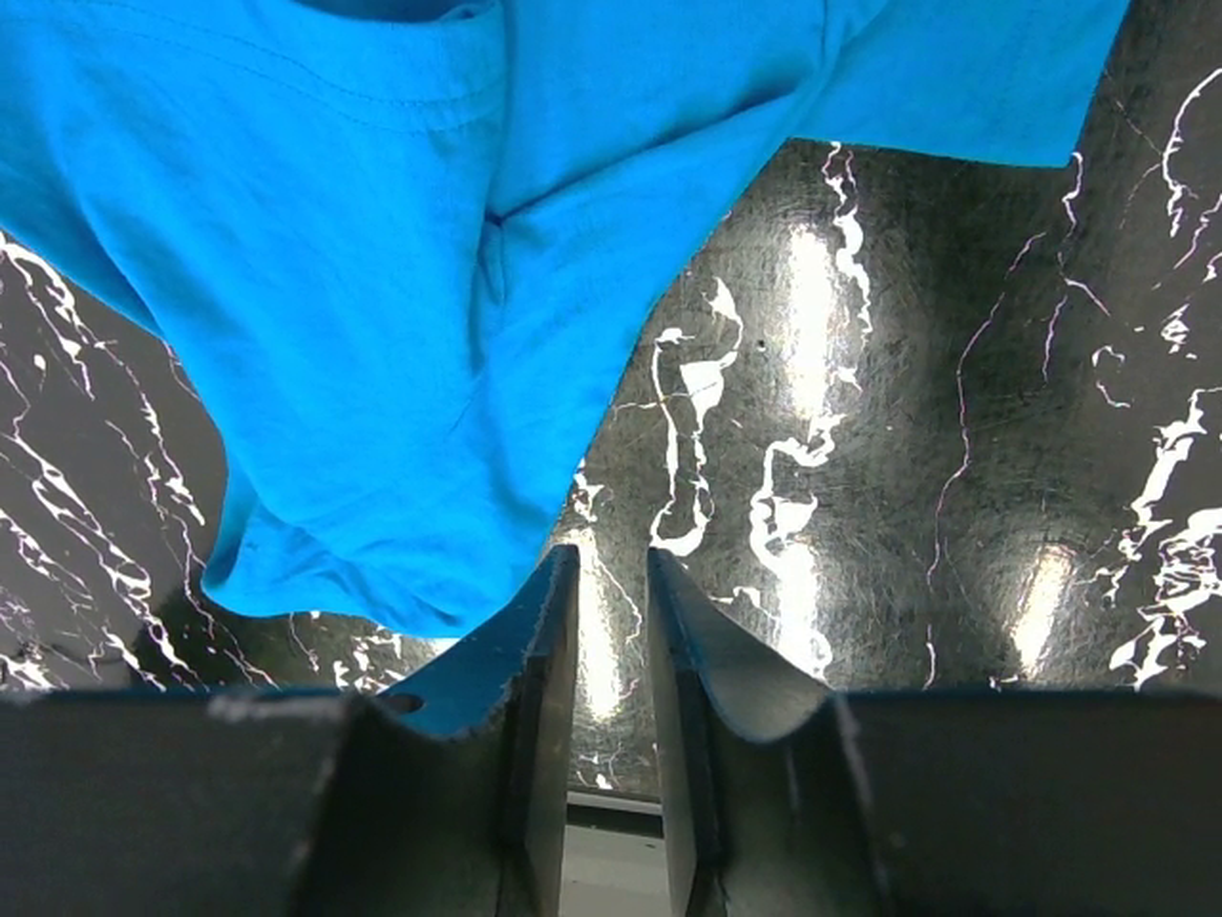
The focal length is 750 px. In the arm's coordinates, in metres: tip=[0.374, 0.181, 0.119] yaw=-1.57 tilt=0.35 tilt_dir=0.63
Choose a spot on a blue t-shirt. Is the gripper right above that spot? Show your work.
Blue t-shirt: pixel (401, 224)
Spot straight below the gripper: (686, 340)
Error right in the picture ~ -0.064 m
Error up in the picture ~ 0.048 m
Picture right, in the arm's axes = (cos(yaw), sin(yaw)) = (cos(-1.57), sin(-1.57)) = (0.001, -1.000)
Picture up, in the arm's axes = (-sin(yaw), cos(yaw)) = (1.000, 0.001)
Move = error right * picture right + error up * picture up = -0.064 * (0.001, -1.000) + 0.048 * (1.000, 0.001) = (0.048, 0.064) m
Target = tip + move = (0.374, 0.181) + (0.048, 0.064) = (0.422, 0.245) m
Length of the move = sqrt(0.048**2 + 0.064**2) = 0.080 m
Lined up (within 0.02 m)? 0.080 >= 0.02, so no
